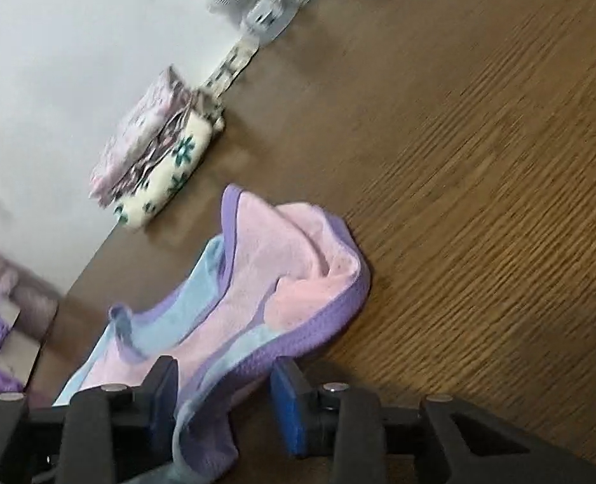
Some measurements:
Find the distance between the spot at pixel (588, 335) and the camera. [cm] 10.5cm
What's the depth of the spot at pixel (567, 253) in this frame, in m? 0.123m
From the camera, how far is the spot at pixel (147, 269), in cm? 45.1cm
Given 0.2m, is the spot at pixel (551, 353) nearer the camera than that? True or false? true
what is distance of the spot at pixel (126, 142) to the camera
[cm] 49.7cm
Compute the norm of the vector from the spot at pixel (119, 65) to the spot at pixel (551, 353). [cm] 71.2cm
